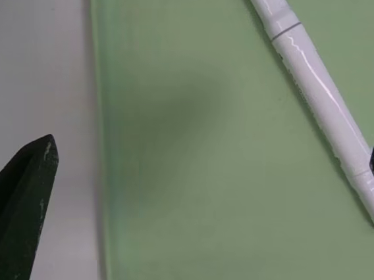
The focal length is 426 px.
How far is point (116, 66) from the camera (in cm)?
22.4
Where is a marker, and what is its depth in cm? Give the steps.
Position in the image: (312, 88)
Opposite edges: (308, 107), (338, 91)
Apparent size = √((338 − 308)² + (107 − 91)²) = 34 px
Real size ≈ 1.7 cm
Distance from the camera = focal length × real size ÷ apparent size = 426 × 1.7 ÷ 34 = 21.3 cm
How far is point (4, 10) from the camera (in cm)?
22.5
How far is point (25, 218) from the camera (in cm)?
9.6
